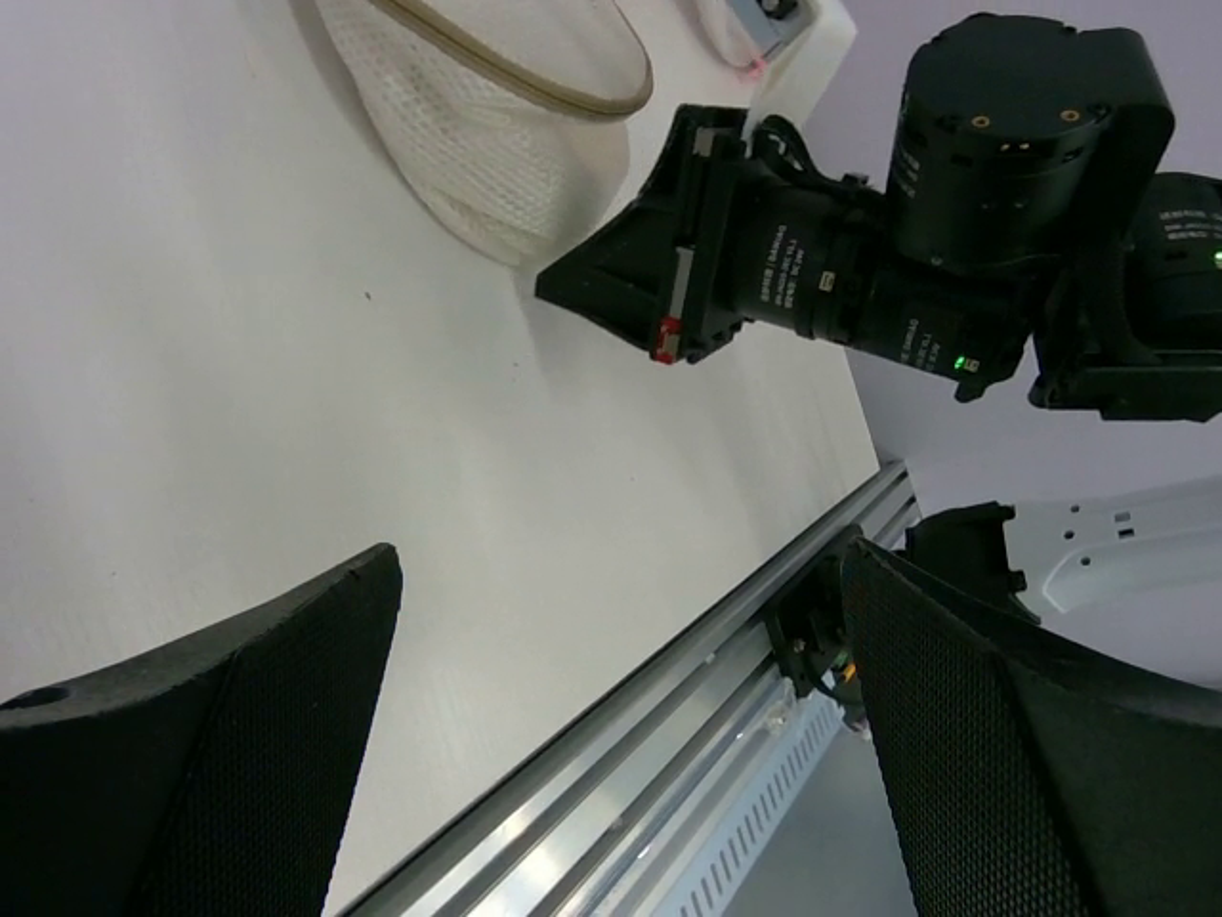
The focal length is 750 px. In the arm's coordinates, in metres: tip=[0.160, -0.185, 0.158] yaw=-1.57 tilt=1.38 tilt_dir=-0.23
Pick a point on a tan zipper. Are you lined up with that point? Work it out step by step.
Tan zipper: at (455, 42)
Spot straight below the gripper: (248, 636)
Error right in the picture ≈ 0.000 m
Error up in the picture ≈ 0.209 m
Picture right, in the arm's axes = (cos(yaw), sin(yaw)) = (cos(-1.57), sin(-1.57)) = (0.001, -1.000)
Picture up, in the arm's axes = (-sin(yaw), cos(yaw)) = (1.000, 0.001)
Move = error right * picture right + error up * picture up = 0.000 * (0.001, -1.000) + 0.209 * (1.000, 0.001) = (0.209, 0.000) m
Goal = tip + move = (0.160, -0.185) + (0.209, 0.000) = (0.369, -0.185) m
Distance to move = sqrt(0.209^2 + 0.000^2) = 0.209 m
Lined up (within 0.02 m)? 0.209 >= 0.02, so no
